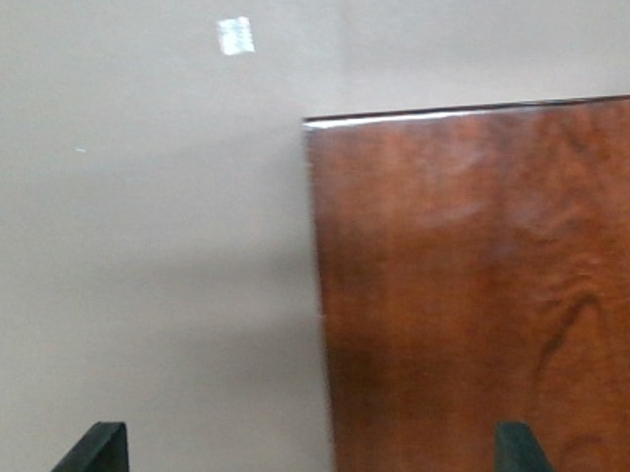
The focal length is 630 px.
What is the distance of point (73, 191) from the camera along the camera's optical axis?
1.830ft

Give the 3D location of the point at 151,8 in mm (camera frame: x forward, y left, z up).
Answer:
(530, 139, 194)

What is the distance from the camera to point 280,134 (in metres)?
0.549

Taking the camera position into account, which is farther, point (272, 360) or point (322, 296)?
point (272, 360)

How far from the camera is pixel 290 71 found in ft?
1.769

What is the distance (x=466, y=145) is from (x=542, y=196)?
53mm

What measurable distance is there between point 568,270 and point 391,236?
0.106 meters

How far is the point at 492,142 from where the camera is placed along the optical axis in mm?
342

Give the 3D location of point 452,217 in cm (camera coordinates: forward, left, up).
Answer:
(34.9, -7.8, 1.1)

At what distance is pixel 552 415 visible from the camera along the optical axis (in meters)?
0.371

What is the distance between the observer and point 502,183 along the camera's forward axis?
1.135 feet

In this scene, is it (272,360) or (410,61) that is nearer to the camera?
(410,61)

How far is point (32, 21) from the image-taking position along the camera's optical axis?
0.532 metres

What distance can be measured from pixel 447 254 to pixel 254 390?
302 millimetres

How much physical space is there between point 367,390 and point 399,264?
7.8cm

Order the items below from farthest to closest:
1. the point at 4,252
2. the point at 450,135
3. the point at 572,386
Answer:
the point at 4,252 → the point at 572,386 → the point at 450,135

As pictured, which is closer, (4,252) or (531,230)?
(531,230)

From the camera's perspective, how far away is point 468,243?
0.352 meters

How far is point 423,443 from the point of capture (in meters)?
0.374

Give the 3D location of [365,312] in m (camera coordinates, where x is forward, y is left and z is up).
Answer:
(0.359, -0.029, -0.044)

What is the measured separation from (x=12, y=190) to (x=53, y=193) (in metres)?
0.036

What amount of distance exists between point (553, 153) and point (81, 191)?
40.2cm

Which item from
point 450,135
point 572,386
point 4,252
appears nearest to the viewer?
point 450,135
